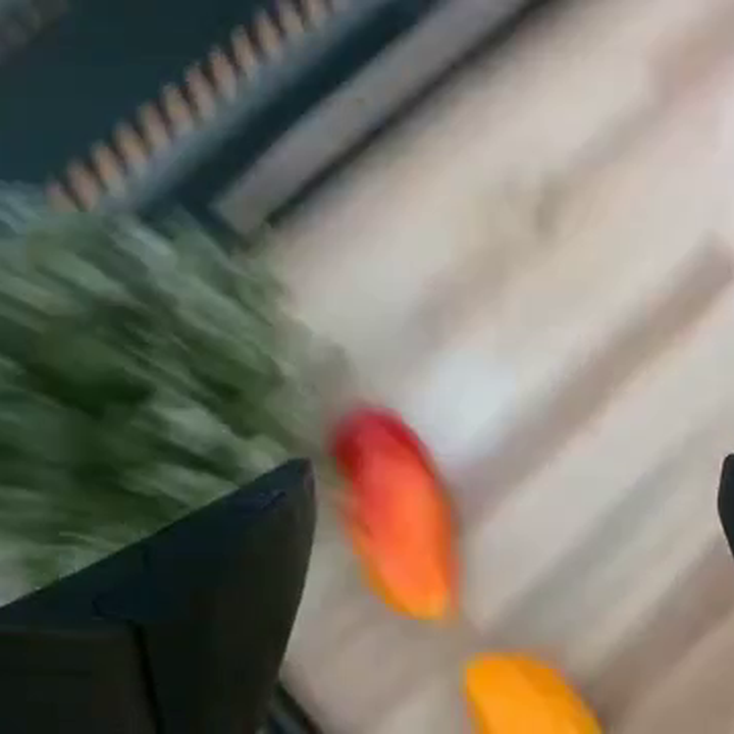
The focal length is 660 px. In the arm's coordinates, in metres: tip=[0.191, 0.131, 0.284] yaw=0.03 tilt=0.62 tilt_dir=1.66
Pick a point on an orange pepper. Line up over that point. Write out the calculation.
Orange pepper: at (398, 518)
Where the gripper would land: (497, 538)
Gap right in the picture ≈ -0.053 m
Gap up in the picture ≈ 0.009 m
Picture right, in the arm's axes = (cos(yaw), sin(yaw)) = (cos(0.03), sin(0.03)) = (1.000, 0.030)
Picture up, in the arm's axes = (-sin(yaw), cos(yaw)) = (-0.030, 1.000)
Move = gap right × picture right + gap up × picture up = -0.053 × (1.000, 0.030) + 0.009 × (-0.030, 1.000) = (-0.053, 0.007) m
New position = tip + move = (0.191, 0.131) + (-0.053, 0.007) = (0.138, 0.138) m
Length of the move = √((-0.053)² + 0.007²) = 0.053 m
Lined up already (within 0.02 m)? 0.053 ≥ 0.02, so no
